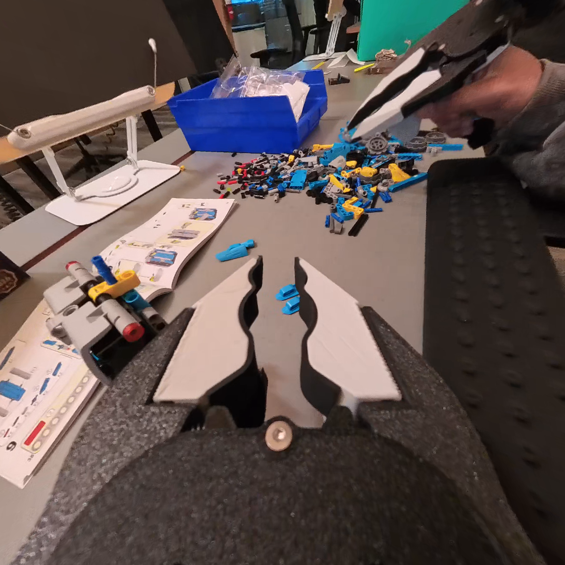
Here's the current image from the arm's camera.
pixel (502, 402) depth value = 14.8 centimeters
nearer to lens (pixel (280, 25) / pixel (212, 354)) = pixel (212, 354)
pixel (541, 466) distance from viewpoint = 12.7 centimeters
pixel (502, 402) ↔ pixel (442, 238) distance = 16.6 centimeters
pixel (425, 105) distance to camera = 25.3 centimeters
viewer distance to pixel (442, 238) = 25.5 centimeters
pixel (179, 371) camera depth = 7.0 centimeters
